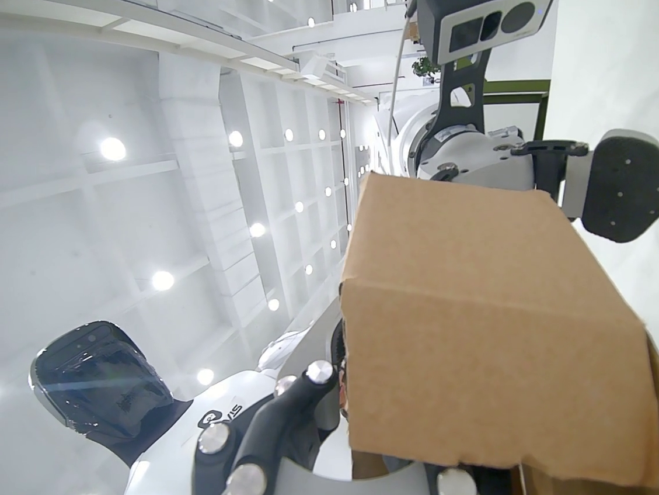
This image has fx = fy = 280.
**I'd like to know the width of the cardboard at (492, 345). (Unit: centimeters)**
7.1 cm

